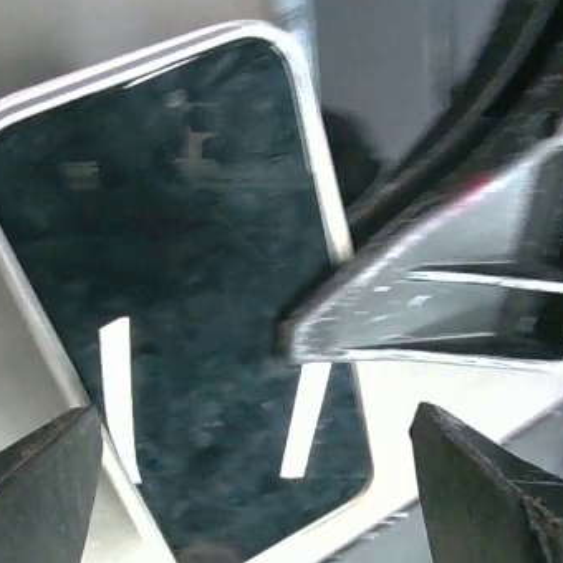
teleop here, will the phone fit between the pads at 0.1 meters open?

yes

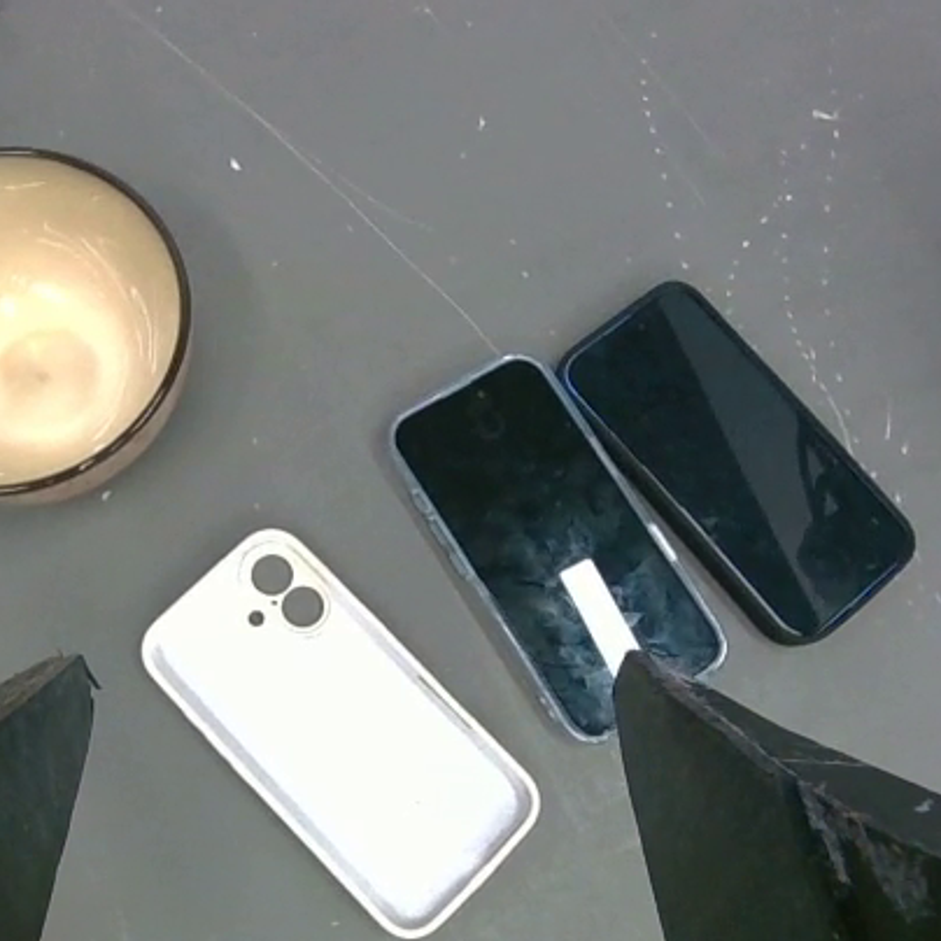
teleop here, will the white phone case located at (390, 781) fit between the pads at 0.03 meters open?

no

